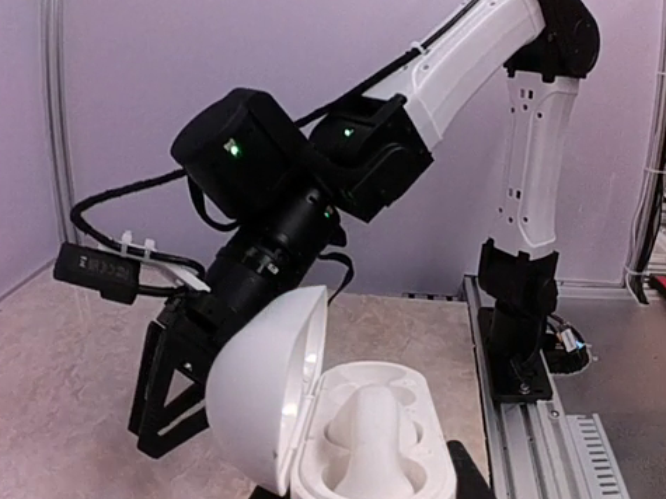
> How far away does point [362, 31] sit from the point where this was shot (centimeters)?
66.9
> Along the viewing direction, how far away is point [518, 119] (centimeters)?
45.9
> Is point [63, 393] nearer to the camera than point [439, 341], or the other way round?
point [63, 393]
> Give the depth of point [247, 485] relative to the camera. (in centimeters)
40.2
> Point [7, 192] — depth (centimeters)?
70.8
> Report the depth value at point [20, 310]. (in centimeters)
64.3
